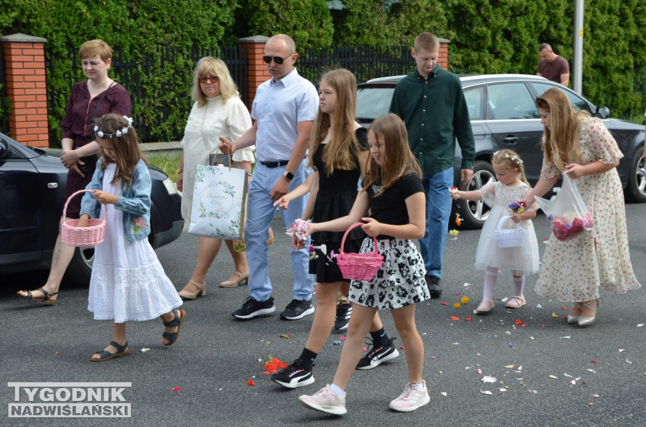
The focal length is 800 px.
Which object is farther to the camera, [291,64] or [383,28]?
[383,28]

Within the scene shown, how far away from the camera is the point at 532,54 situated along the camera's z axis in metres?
19.6

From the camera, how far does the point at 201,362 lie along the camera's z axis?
4965mm

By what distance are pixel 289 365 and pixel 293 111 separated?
1.87 metres

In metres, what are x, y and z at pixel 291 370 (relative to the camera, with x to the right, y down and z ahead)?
(-0.18, 0.89, 4.51)

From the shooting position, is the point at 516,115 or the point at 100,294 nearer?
the point at 100,294

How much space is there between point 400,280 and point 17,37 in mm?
9423

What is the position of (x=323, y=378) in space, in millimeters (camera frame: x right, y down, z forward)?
(6, 966, 4676)

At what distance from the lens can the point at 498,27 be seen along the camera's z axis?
18828 mm

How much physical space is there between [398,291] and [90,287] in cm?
203

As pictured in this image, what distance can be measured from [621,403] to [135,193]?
122 inches

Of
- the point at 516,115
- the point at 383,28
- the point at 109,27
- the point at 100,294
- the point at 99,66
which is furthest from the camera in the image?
the point at 383,28

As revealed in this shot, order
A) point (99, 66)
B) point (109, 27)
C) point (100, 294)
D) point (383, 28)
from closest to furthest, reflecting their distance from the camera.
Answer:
point (100, 294) < point (99, 66) < point (109, 27) < point (383, 28)

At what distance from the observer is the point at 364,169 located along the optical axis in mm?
4598

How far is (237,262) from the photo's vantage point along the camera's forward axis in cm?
684

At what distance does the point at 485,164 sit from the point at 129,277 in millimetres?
5172

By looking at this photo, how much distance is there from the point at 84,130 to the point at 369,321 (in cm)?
292

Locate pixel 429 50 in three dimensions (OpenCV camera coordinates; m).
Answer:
(0.85, -1.30, 6.36)

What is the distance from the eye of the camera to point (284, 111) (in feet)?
18.5

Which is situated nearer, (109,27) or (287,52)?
(287,52)

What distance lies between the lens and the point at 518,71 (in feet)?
63.9

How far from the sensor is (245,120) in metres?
6.46

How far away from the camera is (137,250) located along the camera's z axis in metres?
5.00
